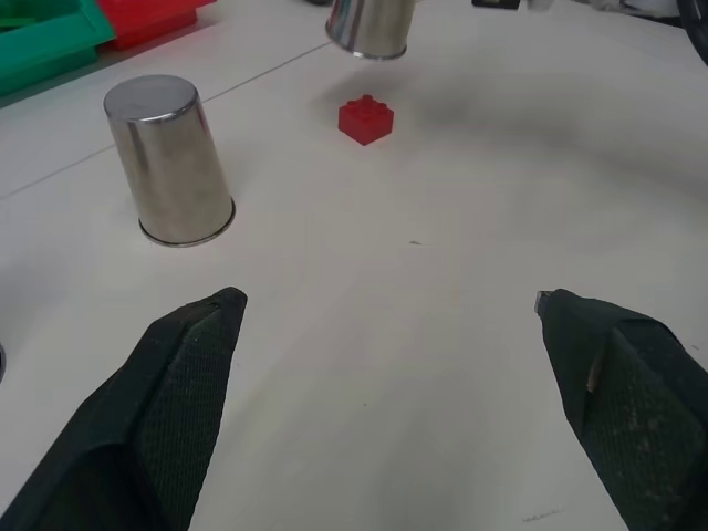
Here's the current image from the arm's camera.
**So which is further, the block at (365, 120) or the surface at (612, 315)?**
the block at (365, 120)

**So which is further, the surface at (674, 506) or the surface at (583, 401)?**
the surface at (583, 401)

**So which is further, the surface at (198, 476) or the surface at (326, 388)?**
the surface at (326, 388)

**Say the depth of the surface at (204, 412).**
7.7cm

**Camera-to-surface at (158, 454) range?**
6.1cm

